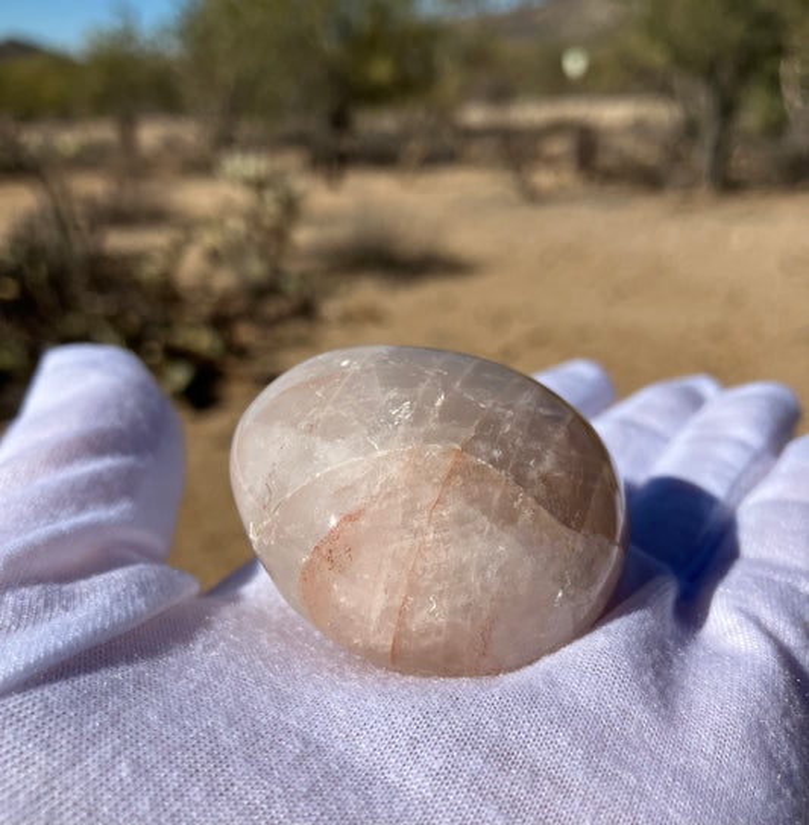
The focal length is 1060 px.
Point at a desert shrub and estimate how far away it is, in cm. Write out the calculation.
Pixel: (246, 240)
Endpoints: (225, 313), (267, 159)
Span in pixels = sqrt((267 - 225)^2 + (313 - 159)^2) = 160 px
True span: about 65.0 cm
Depth = focal length * true span / span in pixels = 1060 * 65.0 / 160 = 430.6 cm
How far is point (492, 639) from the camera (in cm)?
204.7
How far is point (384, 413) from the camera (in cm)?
206.1
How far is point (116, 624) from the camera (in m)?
2.03
